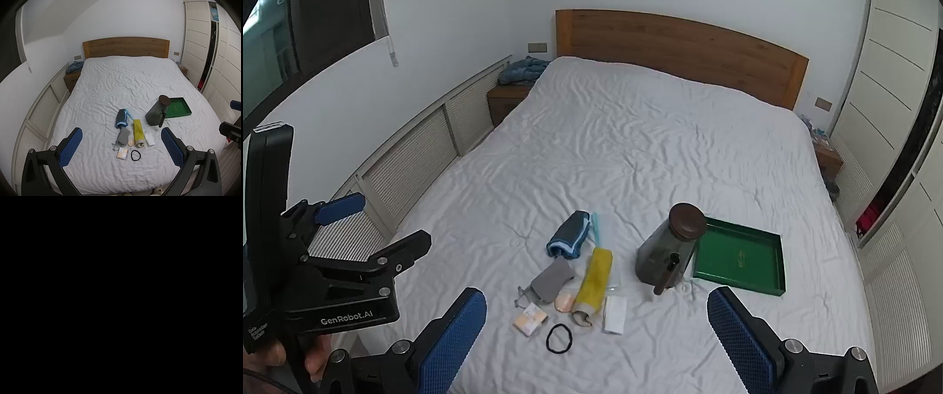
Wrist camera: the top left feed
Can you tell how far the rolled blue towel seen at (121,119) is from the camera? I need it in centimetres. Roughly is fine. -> Around 66 centimetres.
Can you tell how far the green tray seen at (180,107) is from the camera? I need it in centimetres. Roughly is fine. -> Around 77 centimetres.
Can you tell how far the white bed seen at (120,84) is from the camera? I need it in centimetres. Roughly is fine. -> Around 108 centimetres.
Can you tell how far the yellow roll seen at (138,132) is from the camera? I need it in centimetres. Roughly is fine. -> Around 58 centimetres.
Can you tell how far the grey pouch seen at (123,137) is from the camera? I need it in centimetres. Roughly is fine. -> Around 57 centimetres.
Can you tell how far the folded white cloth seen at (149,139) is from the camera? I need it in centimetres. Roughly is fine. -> Around 58 centimetres.
